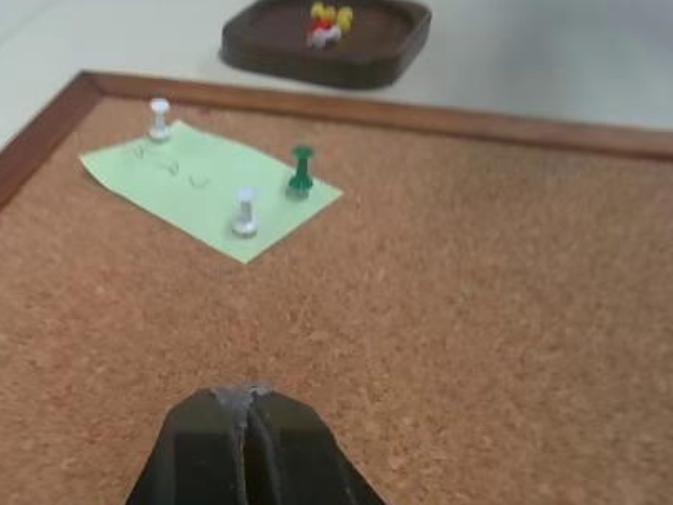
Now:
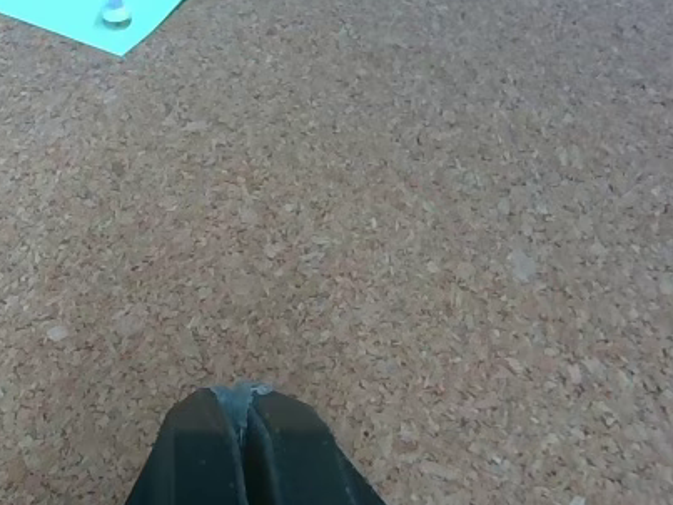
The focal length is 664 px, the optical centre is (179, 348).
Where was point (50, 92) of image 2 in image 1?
[189, 295]
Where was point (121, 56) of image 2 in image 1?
[248, 263]
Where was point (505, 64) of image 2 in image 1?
[597, 288]
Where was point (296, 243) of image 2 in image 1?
[414, 455]
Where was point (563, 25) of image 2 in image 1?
[649, 253]
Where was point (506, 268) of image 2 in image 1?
[613, 493]
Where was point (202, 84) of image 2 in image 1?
[323, 295]
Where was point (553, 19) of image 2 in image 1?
[639, 246]
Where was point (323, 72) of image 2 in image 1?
[430, 289]
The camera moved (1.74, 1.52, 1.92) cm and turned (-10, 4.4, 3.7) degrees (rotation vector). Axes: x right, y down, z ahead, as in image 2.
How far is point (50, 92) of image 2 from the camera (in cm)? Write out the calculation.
In image 1: (189, 295)
Lens distortion: small
Corrected for the turn = (189, 295) rotated by (10, -4.4, -3.7) degrees = (130, 176)
Parallax in y = 176 - 92 = 84 px
Pixels from centre = 176 - 348 = -172 px
Depth = (focal length * move down - pixels from centre * move ahead) / parallax = (664 * 1.52 - (-172) * 1.92) / 84 = (1009.28 - (-330.24)) / 84 = 1339.52 / 84 = 15.9 cm
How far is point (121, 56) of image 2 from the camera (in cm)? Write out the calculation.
In image 1: (248, 263)
Lens distortion: small
Corrected for the turn = (248, 263) rotated by (10, -4.4, -3.7) degrees = (189, 139)
Parallax in y = 139 - 56 = 83 px
Pixels from centre = 139 - 348 = -209 px
Depth = (focal length * move down - pixels from centre * move ahead) / parallax = (664 * 1.52 - (-209) * 1.92) / 83 = (1009.28 - (-401.28)) / 83 = 1410.56 / 83 = 17.0 cm
